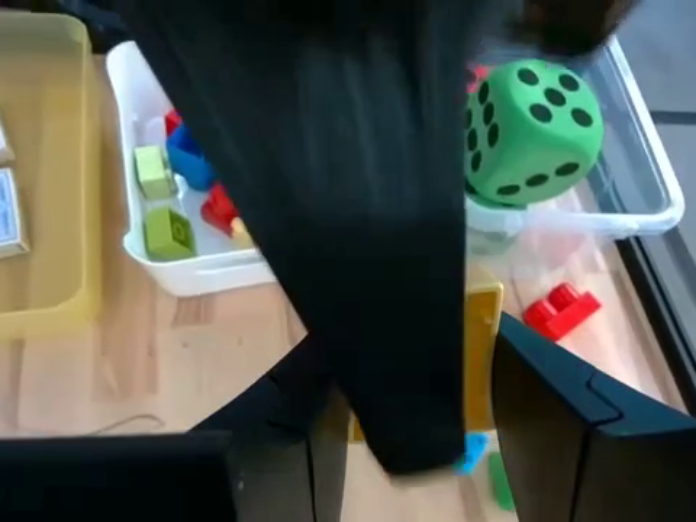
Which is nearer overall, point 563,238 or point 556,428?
point 556,428

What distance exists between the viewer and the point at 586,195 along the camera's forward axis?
402mm

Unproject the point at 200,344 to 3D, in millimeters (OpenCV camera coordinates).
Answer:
(-111, 63, 368)

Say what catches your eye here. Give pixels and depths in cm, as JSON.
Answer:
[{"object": "green die", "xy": [531, 131], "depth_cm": 30.3}, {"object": "yellow block", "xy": [482, 342], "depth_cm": 9.2}]

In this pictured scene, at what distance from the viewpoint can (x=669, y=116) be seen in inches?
78.16

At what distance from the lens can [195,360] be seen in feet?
1.192

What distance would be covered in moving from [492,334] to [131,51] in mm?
392

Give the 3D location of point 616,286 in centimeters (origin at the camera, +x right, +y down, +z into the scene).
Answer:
(27.3, 2.6, 46.0)

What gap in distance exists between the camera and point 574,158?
31.7cm

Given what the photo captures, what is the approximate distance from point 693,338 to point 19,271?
1.920ft

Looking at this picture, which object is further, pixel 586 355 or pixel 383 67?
pixel 586 355

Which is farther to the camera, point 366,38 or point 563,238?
point 563,238

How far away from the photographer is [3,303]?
0.355m

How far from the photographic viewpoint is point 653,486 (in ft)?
0.152

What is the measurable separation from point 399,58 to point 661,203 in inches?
13.65

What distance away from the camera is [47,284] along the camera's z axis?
36.4 cm

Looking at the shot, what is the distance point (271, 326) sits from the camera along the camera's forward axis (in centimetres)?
38.4

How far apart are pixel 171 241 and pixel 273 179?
0.320 metres
